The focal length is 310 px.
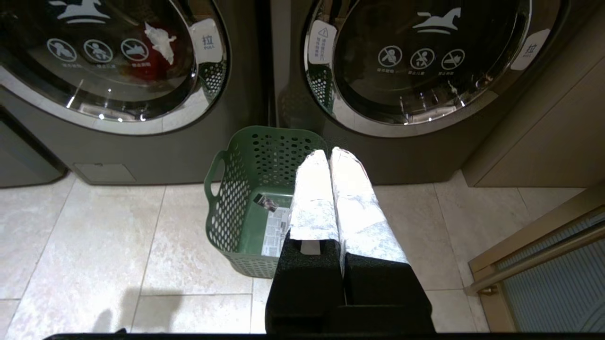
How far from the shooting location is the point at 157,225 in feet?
3.296

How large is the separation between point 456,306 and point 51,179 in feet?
4.582

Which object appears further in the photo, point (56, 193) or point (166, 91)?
point (56, 193)

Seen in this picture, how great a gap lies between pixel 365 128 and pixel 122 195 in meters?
0.857

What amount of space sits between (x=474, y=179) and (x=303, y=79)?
29.49 inches

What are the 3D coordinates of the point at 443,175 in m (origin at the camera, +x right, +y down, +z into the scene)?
(0.494, 0.013, 1.077)

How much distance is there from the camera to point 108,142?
87.3 cm

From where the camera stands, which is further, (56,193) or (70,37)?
(56,193)

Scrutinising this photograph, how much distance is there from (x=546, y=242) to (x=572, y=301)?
0.127 metres

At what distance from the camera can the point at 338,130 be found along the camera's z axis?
2.811 feet

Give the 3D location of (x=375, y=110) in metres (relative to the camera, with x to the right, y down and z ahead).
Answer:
(0.187, -0.162, 0.802)

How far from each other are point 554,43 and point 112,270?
4.236 feet

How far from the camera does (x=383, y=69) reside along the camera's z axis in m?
0.693

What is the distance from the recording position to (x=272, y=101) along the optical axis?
0.852 meters

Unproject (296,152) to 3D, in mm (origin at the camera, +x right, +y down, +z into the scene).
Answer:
(-23, -60, 937)

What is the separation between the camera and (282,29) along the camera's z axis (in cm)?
61.4

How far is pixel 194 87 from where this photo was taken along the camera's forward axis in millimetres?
735

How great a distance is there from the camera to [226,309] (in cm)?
87.5

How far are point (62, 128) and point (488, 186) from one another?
1365 mm

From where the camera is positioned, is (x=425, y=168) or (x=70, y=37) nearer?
(x=70, y=37)

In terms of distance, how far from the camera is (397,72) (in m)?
0.698
